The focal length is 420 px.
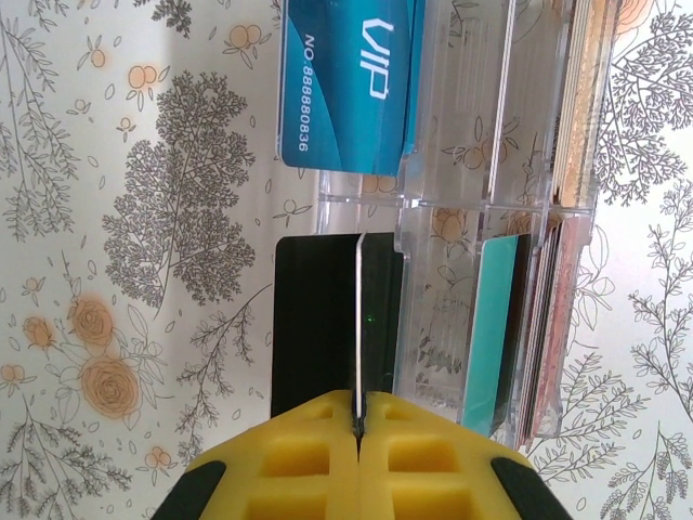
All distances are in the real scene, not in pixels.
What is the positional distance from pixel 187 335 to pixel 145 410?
0.058m

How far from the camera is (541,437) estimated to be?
0.212 m

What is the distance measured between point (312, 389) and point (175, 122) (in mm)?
169

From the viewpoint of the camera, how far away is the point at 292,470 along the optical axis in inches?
2.82

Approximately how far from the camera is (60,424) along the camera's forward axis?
265 millimetres

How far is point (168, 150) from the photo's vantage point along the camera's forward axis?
223 millimetres

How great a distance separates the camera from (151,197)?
229 mm

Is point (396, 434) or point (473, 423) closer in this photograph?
point (396, 434)

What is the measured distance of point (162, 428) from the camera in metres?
0.252

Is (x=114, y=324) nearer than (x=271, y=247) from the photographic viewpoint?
No

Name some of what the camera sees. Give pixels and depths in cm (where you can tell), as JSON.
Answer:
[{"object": "clear tray", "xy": [476, 130]}, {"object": "thin card", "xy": [356, 314]}, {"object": "blue card", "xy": [347, 87], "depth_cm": 11.0}, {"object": "black card", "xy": [314, 325], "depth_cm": 11.6}]

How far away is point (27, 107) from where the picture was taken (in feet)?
0.764

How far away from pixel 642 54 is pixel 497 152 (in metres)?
0.071

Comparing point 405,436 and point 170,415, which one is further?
point 170,415

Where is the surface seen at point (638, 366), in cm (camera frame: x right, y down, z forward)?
(13.9, 5.1, 20.2)

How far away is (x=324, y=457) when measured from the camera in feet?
0.224

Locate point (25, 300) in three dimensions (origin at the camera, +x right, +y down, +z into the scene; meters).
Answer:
(-0.198, 0.024, 0.254)

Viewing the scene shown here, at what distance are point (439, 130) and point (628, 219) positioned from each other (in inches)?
3.78
